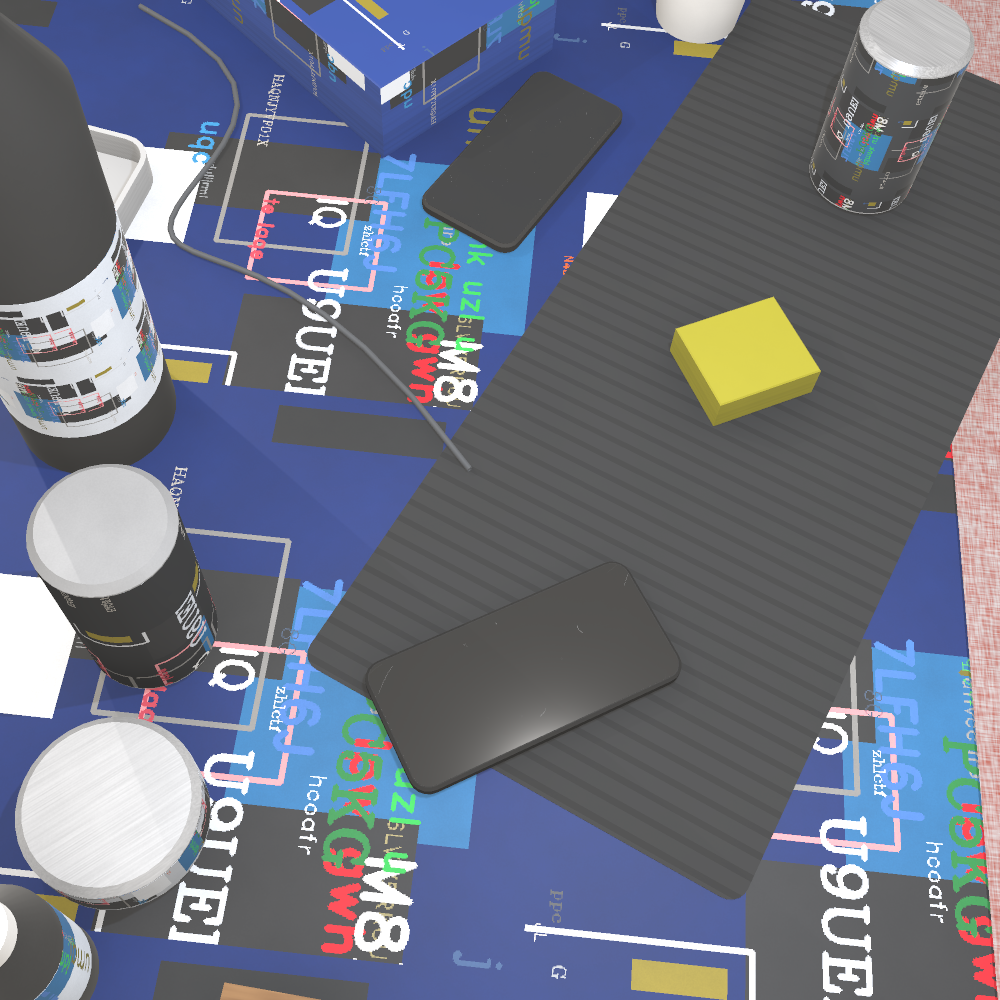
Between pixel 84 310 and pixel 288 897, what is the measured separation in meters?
0.293

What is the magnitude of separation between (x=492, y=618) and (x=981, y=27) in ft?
5.500

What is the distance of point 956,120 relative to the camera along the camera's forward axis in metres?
0.868

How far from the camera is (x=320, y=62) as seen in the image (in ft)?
2.684

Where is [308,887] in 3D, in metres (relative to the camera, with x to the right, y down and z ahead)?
(-0.091, 0.185, 0.612)

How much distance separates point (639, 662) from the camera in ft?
2.179

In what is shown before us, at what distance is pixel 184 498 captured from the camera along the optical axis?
708mm

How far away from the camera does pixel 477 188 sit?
81.2 centimetres

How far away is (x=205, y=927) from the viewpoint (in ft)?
1.973

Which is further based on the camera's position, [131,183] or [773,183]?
[773,183]

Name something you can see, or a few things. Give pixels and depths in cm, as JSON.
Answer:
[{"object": "box", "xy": [744, 360], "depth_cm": 73.9}, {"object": "phone", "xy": [520, 676], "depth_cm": 65.8}]

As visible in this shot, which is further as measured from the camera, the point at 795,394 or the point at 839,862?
the point at 795,394

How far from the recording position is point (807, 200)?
0.829 meters

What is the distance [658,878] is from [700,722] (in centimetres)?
8.3

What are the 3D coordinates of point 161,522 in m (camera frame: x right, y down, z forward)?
(-0.149, 0.010, 0.565)

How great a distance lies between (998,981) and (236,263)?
104.8 cm

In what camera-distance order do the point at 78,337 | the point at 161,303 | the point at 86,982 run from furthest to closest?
the point at 161,303 > the point at 78,337 > the point at 86,982

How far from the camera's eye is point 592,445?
2.411 ft
